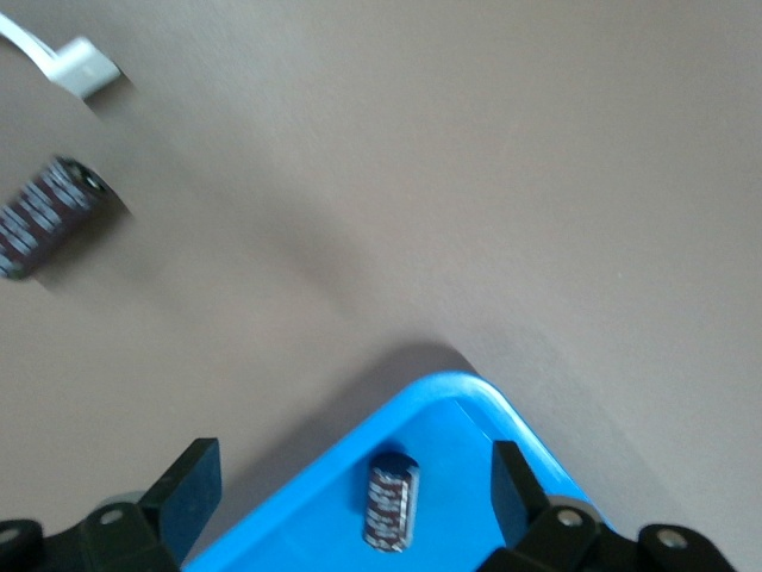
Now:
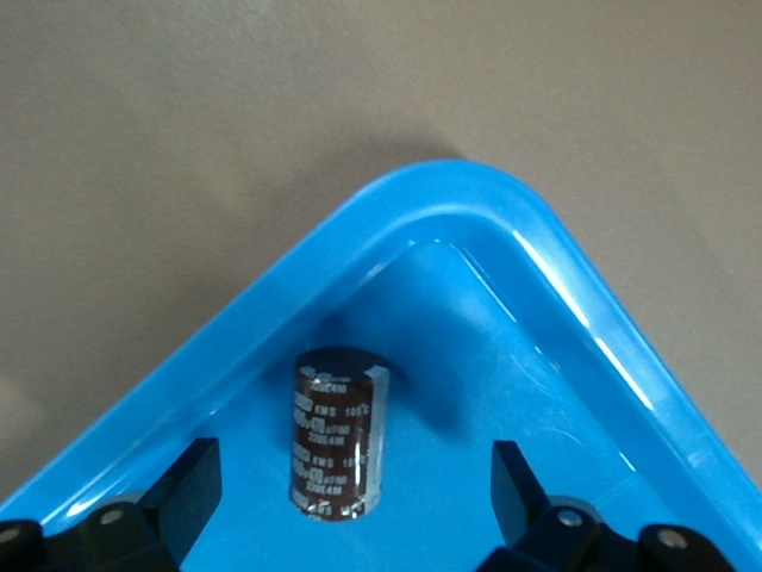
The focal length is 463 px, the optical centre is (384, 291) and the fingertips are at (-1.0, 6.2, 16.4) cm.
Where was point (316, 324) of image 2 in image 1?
[380, 444]
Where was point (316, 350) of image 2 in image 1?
[380, 457]
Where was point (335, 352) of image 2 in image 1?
[388, 457]
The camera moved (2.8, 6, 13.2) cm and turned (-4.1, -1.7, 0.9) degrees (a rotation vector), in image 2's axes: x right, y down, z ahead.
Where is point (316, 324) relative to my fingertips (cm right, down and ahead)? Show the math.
In image 1: (380, 444)
Lens distortion: small
Without the rotation = (380, 444) rotated by (4.1, 1.7, -0.9) degrees = (396, 408)
Parallax in y = 408 - 324 = 84 px
Pixels from centre = 408 - 291 = 117 px
Depth = (focal length × move down - pixels from centre × move ahead) / parallax = (463 × 6 - 117 × 13.2) / 84 = (2778 - 1544.4) / 84 = 1233.6 / 84 = 14.7 cm
Right of the camera = (x - centre x) × depth / focal length = (316 - 384) × 14.7 / 463 = -2.2 cm
Down from the camera = (y - centre y) × depth / focal length = (324 - 291) × 14.7 / 463 = 1.0 cm
From the fingertips = (right, down, depth) - fingertips = (-2.2, 1.0, 14.7) - (-1.0, 6.2, 16.4) = (-1.2, -5.2, -1.7) cm
Between the fingers? no
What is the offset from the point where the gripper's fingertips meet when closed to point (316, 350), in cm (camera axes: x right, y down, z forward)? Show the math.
In image 1: (380, 457)
Lens distortion: small
Without the rotation = (380, 457) rotated by (4.1, 1.7, -0.9) degrees = (396, 420)
Parallax in x = 396 - 316 = 80 px
Pixels from centre = 396 - 384 = 12 px
Depth = (focal length × move right - pixels from centre × move ahead) / parallax = (463 × 2.8 - 12 × 13.2) / 80 = (1296.4 - 158.4) / 80 = 1138 / 80 = 14.2 cm
Right of the camera = (x - centre x) × depth / focal length = (316 - 384) × 14.2 / 463 = -2.1 cm
Down from the camera = (y - centre y) × depth / focal length = (350 - 291) × 14.2 / 463 = 1.8 cm
From the fingertips = (right, down, depth) - fingertips = (-2.1, 1.8, 14.2) - (-1.0, 6.2, 16.4) = (-1.1, -4.4, -2.2) cm
Between the fingers? no
